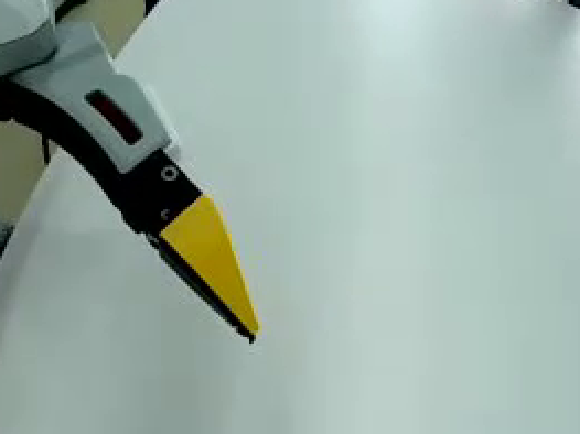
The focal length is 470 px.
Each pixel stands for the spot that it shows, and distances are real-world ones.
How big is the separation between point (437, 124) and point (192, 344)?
236 millimetres

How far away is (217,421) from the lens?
210 millimetres

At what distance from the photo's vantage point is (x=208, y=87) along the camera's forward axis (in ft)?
1.146

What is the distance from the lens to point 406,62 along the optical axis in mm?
379

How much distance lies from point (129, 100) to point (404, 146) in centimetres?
21.6

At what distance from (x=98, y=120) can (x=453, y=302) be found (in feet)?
0.675

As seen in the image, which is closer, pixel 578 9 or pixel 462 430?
pixel 462 430

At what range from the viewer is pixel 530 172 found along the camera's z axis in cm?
31.7

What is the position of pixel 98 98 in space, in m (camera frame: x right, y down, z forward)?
(-0.063, -0.043, 0.147)

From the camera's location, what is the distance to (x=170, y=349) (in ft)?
0.759

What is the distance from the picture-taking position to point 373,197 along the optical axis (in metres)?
0.292

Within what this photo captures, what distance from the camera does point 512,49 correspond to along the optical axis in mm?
414

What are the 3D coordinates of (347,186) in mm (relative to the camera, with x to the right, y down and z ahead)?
(36, -20, 297)

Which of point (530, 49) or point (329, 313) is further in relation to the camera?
point (530, 49)

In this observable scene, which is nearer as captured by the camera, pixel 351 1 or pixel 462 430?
pixel 462 430

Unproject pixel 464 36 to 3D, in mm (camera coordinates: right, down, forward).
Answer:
(168, -186, 416)

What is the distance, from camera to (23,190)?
1307 mm

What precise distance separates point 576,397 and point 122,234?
289 millimetres

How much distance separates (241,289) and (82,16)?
2.137 meters

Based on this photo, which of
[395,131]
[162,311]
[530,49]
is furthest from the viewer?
[530,49]

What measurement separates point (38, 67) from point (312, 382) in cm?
18.9

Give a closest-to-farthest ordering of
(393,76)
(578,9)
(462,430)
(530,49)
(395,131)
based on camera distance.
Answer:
(462,430), (395,131), (393,76), (530,49), (578,9)

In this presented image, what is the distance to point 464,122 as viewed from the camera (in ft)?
1.118
